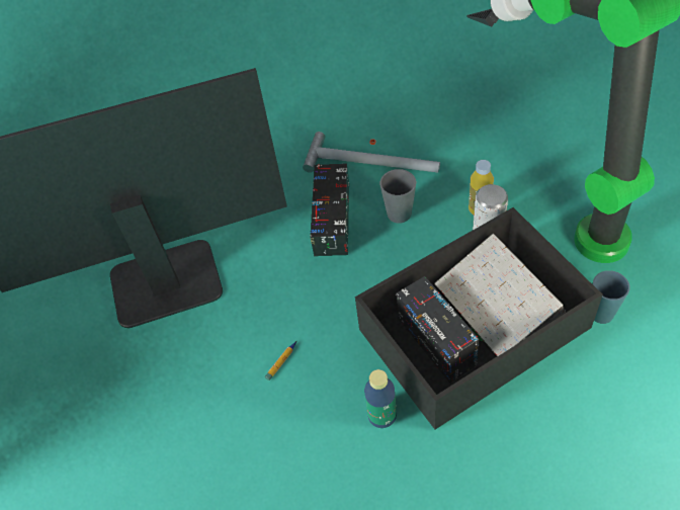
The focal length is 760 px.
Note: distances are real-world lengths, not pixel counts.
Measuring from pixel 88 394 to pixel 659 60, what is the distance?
1581 millimetres

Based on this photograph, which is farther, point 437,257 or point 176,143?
point 437,257

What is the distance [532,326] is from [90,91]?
4.352ft

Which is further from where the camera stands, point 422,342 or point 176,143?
point 422,342

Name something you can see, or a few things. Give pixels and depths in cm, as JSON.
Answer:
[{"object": "hammer", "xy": [362, 158], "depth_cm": 178.2}, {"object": "bottle", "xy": [380, 400], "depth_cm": 131.2}, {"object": "box", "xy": [330, 210], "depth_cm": 163.1}, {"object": "monitor", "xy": [116, 193], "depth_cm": 140.1}]

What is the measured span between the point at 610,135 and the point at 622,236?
0.968ft

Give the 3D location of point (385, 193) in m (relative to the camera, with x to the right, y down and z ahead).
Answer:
(0.096, -0.129, 1.608)

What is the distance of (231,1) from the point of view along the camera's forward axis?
223.3 cm

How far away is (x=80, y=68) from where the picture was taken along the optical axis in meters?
2.104

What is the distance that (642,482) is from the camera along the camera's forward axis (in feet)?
4.237

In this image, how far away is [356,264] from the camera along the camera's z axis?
162.6 centimetres

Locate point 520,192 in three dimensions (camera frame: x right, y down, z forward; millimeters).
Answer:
(409, -141, 1704)

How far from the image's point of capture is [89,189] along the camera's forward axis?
137.4 cm

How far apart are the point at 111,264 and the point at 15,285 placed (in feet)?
0.750

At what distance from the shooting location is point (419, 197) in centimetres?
172.2

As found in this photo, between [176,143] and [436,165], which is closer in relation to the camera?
[176,143]

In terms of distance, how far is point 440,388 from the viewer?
143.1 centimetres

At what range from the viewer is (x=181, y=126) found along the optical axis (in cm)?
133.0
